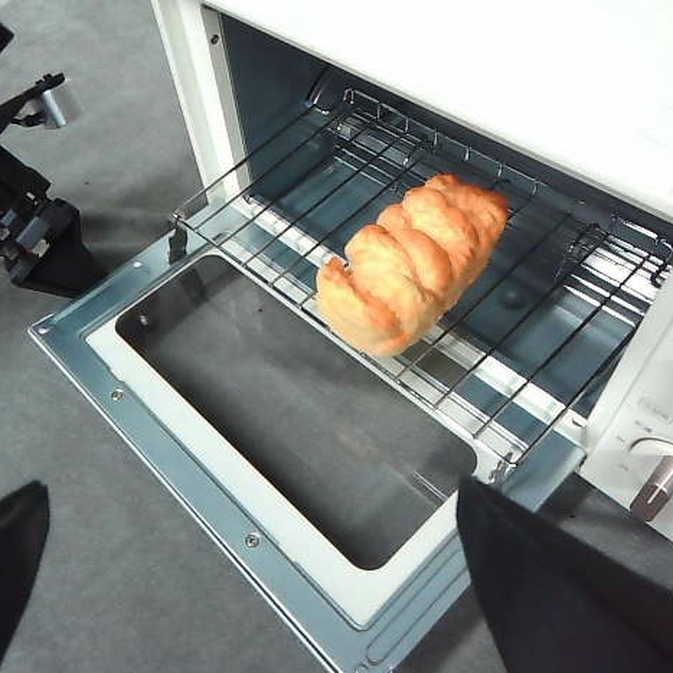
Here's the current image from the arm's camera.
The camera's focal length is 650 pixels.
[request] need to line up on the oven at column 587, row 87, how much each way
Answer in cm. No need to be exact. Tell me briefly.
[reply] Jog 12 centimeters to the right and 7 centimeters up.
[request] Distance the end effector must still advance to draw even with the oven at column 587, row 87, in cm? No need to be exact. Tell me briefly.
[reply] Close to 15 centimeters.
